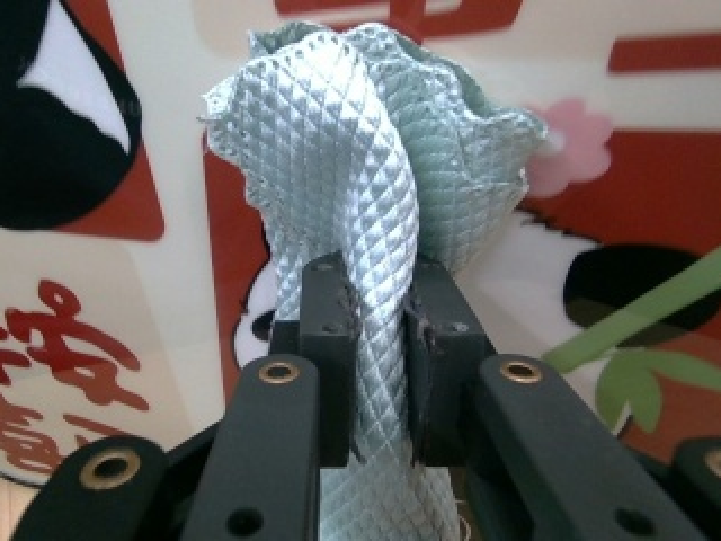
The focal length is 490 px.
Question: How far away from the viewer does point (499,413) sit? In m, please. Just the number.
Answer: 0.066

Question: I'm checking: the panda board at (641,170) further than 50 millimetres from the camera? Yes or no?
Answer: yes

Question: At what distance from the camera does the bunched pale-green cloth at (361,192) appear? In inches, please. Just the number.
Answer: 3.4

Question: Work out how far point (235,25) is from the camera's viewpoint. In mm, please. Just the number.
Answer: 80

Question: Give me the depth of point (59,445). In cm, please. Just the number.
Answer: 19.4

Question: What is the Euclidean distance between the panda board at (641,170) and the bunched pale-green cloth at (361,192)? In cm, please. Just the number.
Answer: 4.9

